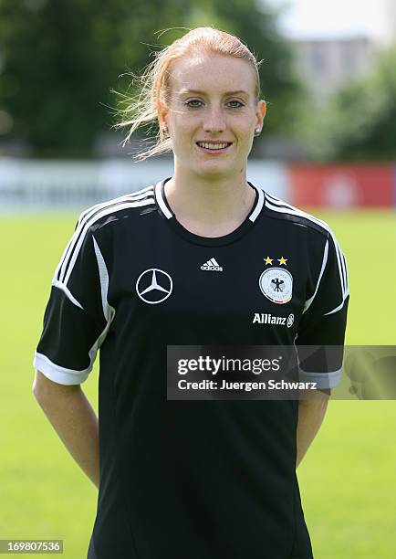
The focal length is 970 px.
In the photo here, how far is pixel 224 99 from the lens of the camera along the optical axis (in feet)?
8.17

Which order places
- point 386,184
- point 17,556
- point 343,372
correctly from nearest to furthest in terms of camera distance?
1. point 343,372
2. point 17,556
3. point 386,184

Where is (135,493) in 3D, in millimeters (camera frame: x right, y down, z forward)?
(-159, 544, 2467)

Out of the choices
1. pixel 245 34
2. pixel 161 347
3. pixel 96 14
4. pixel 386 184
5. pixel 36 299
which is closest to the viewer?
pixel 161 347

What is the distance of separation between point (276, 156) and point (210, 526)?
166 ft

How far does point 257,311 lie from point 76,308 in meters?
0.46

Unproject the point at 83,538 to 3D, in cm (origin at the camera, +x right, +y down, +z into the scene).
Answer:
(-54, 122, 459)

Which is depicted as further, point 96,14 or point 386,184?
point 96,14

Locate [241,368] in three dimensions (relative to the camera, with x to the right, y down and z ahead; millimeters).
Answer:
(112, 229, 2502)

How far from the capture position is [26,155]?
40.3 meters

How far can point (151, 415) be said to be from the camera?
245 cm

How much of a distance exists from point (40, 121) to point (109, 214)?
42.6 meters

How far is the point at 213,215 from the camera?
2.52m

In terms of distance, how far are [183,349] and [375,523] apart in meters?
2.74

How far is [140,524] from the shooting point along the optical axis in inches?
96.7

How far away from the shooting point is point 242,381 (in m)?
2.52

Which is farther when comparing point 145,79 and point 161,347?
point 145,79

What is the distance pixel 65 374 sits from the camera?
2.56 meters

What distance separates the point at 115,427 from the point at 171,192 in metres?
0.63

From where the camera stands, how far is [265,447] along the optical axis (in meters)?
2.46

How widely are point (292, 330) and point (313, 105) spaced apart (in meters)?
61.4

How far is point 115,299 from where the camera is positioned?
8.07 ft

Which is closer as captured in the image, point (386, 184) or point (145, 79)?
point (145, 79)
